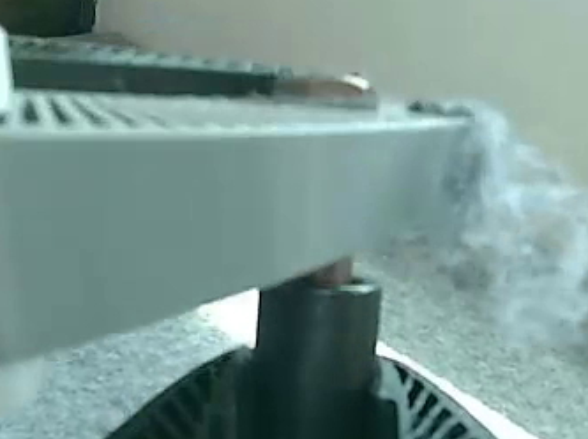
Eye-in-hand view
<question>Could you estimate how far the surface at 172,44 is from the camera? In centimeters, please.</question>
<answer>I'd estimate 71.9 cm.</answer>
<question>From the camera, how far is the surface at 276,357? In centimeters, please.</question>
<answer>About 11.5 cm.</answer>
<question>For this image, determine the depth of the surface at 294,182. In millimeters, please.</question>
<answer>90 mm or so.</answer>
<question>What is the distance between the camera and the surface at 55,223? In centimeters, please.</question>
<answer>Estimated at 7.2 cm.</answer>
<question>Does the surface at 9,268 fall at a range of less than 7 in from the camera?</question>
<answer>yes</answer>
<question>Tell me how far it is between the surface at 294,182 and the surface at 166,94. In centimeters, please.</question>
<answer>About 4.0 cm, straight-line.</answer>
